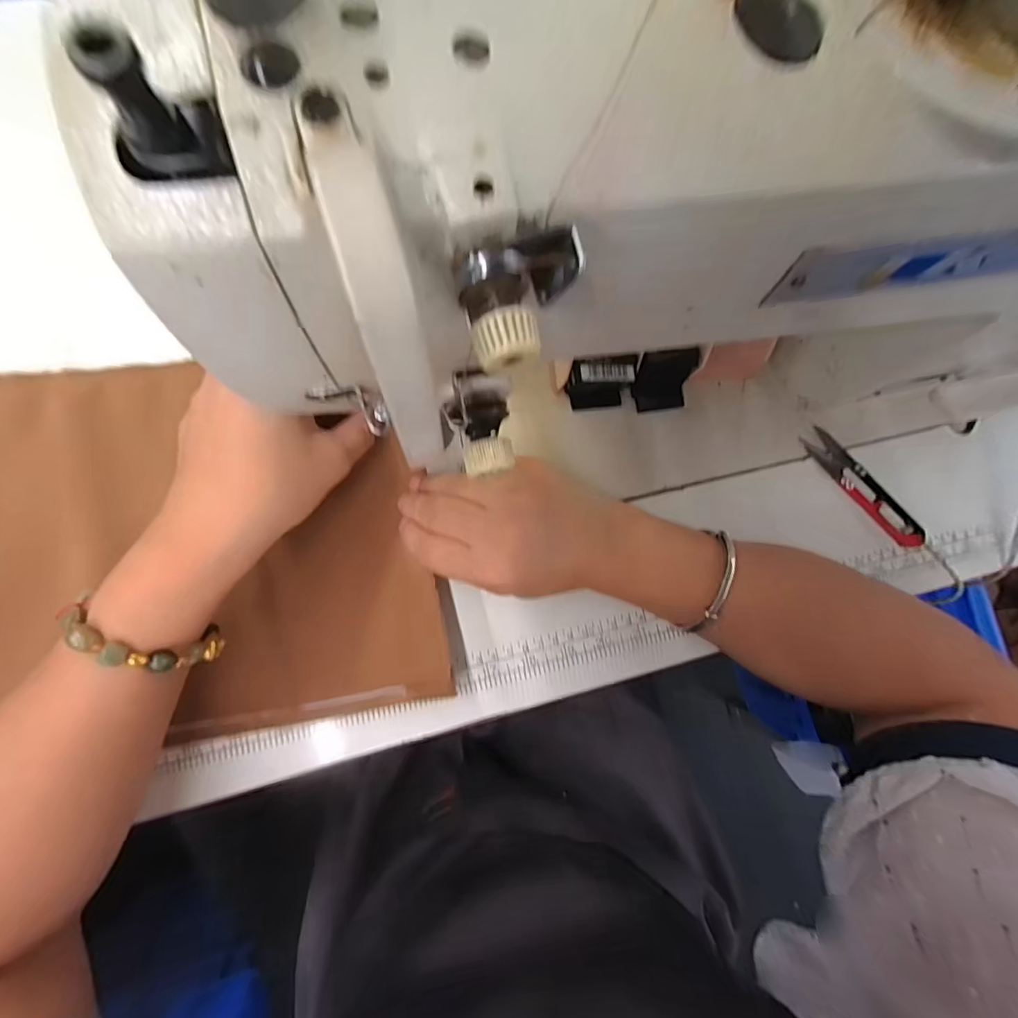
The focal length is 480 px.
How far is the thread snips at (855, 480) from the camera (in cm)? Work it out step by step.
Edge pixels: (810, 433), (922, 547)
Actual size ≈ 11.4 cm
Size in the image = √((922 - 810)² + (547 - 433)²) = 160 px
Depth = focal length · actual size / size in the image = 480 · 11.4 / 160 = 34.2 cm
